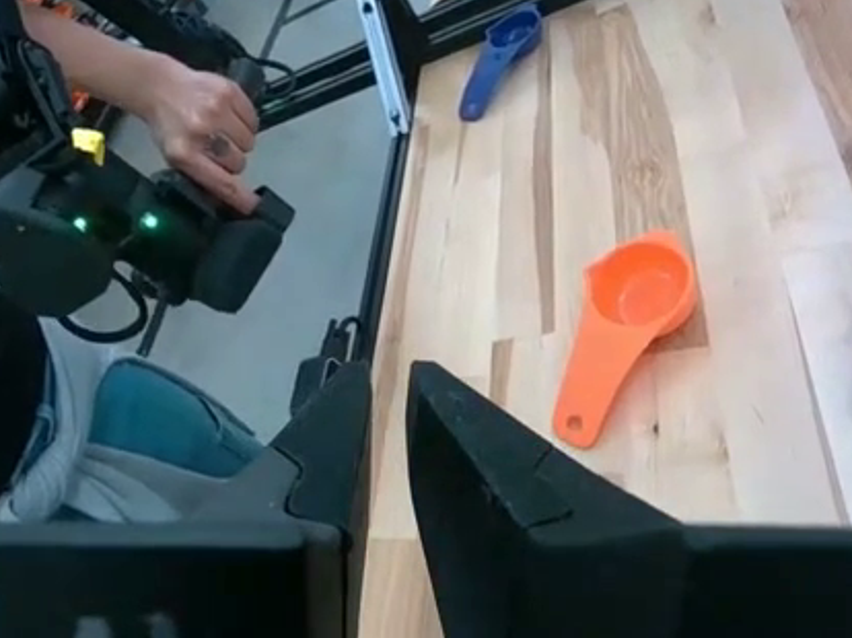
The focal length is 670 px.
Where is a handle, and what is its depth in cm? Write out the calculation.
Location: (610, 346)
Edges: (575, 446), (619, 324)
Span in the image = √((619 − 575)² + (446 − 324)²) = 130 px
Real span ≈ 7.7 cm
Distance from the camera = focal length × real span ÷ span in the image = 670 × 7.7 ÷ 130 = 39.7 cm
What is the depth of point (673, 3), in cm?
58.1
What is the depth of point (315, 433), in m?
0.077
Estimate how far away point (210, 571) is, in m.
0.033
